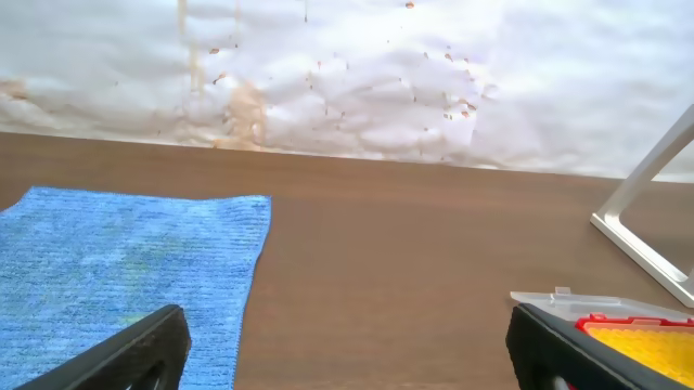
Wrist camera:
- the spot at x=283, y=282 distance from lens (inches): 14
- Euclidean distance the spot at x=283, y=282 to the spot at x=51, y=38 (inches): 21
- distance camera to the spot at x=194, y=126 (inches): 23
- farther target (the spot at x=320, y=307, the spot at x=260, y=163): spot at x=260, y=163
